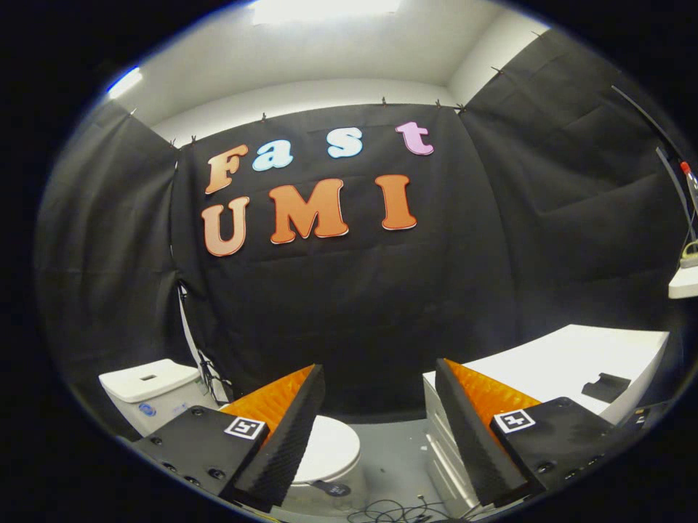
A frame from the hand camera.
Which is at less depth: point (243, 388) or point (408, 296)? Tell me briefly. Of point (243, 388) and point (408, 296), the camera is closer to point (408, 296).
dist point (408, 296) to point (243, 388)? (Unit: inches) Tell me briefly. From point (408, 296) to point (243, 388) it is 50.2in.
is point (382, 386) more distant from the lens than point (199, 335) No
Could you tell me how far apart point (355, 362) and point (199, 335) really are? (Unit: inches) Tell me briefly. The straight-line distance between point (355, 362) and point (199, 335) is 42.0in.
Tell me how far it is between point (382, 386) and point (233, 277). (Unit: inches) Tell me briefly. A string stretched from point (382, 386) to point (233, 277) would measure 40.2in.
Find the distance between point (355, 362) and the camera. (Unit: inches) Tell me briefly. Seen from the camera, point (355, 362) lies at a depth of 41.2in.
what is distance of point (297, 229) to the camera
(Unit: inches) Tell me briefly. Seen from the camera, point (297, 229) lies at a depth of 43.9in.
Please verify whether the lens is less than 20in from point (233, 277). No
